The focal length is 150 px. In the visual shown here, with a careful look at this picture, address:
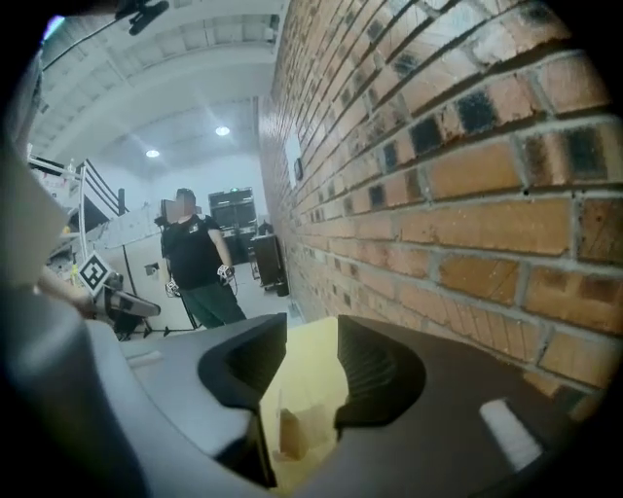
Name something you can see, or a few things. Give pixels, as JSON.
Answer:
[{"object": "holder", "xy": [292, 433]}]

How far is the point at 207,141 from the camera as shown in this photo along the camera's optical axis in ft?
13.539

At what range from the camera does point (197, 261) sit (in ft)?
3.373

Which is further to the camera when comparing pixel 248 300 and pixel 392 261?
pixel 248 300

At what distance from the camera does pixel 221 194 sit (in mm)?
4790

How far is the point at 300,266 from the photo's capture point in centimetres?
116.3

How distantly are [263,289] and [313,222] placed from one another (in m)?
2.689

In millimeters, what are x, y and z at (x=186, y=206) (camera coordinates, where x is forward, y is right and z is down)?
(1069, -1137, -336)

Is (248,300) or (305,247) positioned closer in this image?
(305,247)

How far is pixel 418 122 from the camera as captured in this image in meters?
0.142

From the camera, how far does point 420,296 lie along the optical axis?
20.7 cm

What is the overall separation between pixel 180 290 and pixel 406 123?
167.4cm

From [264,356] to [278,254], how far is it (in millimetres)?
2709

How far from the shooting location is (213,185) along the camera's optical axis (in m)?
4.580

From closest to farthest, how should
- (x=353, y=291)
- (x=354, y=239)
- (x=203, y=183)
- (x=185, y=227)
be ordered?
1. (x=354, y=239)
2. (x=353, y=291)
3. (x=185, y=227)
4. (x=203, y=183)

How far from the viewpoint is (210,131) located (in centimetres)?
390.8

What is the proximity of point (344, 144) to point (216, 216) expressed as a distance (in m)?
5.812

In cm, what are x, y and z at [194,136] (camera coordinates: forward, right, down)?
(377.0, -431.0, -391.3)
